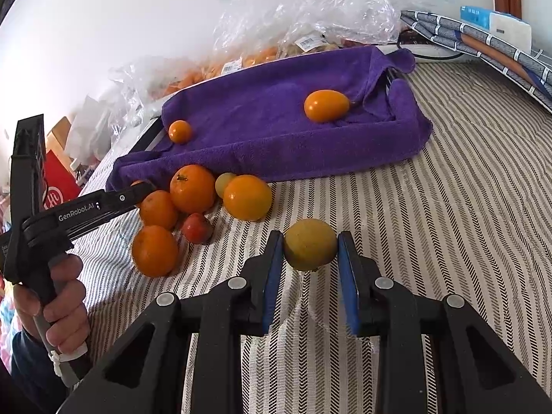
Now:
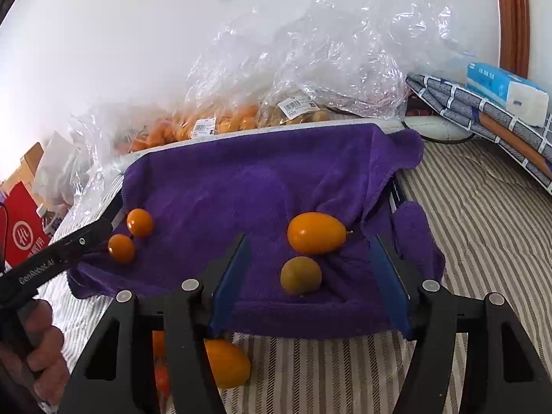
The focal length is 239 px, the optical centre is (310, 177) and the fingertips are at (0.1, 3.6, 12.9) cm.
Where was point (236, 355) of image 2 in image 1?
[255, 182]
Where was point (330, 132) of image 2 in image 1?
[338, 53]
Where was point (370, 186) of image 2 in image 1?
[369, 80]
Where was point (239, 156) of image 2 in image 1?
[264, 80]
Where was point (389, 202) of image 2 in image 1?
[385, 90]
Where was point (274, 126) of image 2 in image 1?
[292, 56]
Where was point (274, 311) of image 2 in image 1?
[293, 139]
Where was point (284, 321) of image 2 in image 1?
[301, 151]
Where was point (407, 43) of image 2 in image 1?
out of view
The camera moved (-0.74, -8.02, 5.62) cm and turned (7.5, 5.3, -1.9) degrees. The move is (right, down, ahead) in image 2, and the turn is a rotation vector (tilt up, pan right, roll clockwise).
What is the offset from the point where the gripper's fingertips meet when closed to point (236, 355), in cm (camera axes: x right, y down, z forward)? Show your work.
Match in image 1: (255, 182)
Lens distortion: too large to triangulate
Depth ≈ 10.5 cm
Right of the camera ≈ -4.3 cm
Down from the camera ≈ 10.4 cm
From the fingertips = (right, down, depth) - fingertips = (-4.3, 10.4, 10.5) - (0.1, 3.6, 12.9) = (-4.4, 6.8, -2.4) cm
Is that point where the fingertips would close? no
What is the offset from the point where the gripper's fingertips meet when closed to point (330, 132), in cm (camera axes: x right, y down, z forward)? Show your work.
Match in image 1: (338, 53)
Lens distortion: too large to triangulate
Depth ≈ 27.1 cm
Right of the camera = (x - centre x) * depth / focal length = (330 - 310) * 27.1 / 239 = 2.3 cm
Down from the camera = (y - centre y) * depth / focal length = (132 - 177) * 27.1 / 239 = -5.1 cm
From the fingertips = (right, down, depth) - fingertips = (2.3, -5.1, 27.1) - (0.1, 3.6, 12.9) = (2.2, -8.7, 14.2) cm
Is that point where the fingertips would close? no
